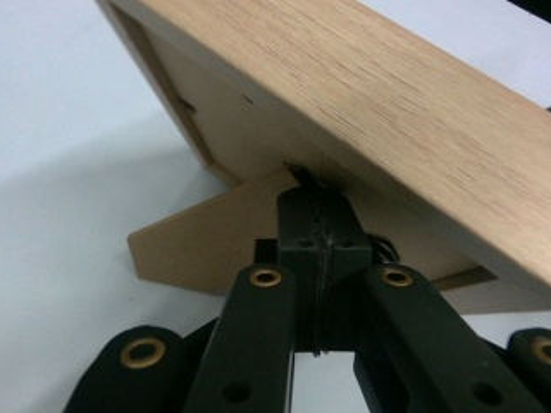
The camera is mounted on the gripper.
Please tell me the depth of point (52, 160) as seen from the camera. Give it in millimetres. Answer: 178
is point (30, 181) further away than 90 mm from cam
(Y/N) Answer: Y
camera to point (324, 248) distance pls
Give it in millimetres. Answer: 77
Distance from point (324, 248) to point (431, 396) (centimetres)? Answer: 3.5
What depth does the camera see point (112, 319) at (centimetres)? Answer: 14.3
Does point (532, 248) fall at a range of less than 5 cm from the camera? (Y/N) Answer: N
